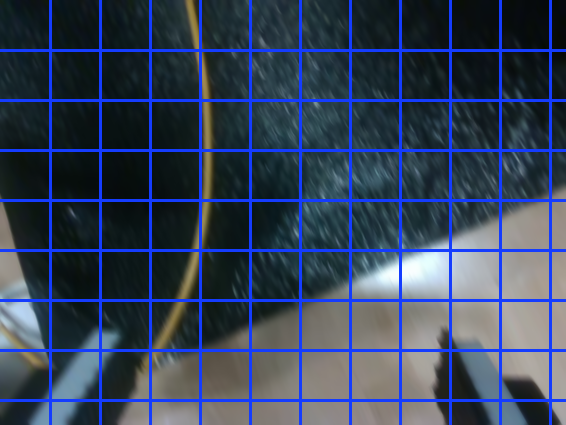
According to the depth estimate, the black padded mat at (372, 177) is 37.1 cm from the camera.
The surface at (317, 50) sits 38.5 cm from the camera.
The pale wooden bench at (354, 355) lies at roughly 35.9 cm from the camera.
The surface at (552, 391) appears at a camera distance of 34.1 cm.
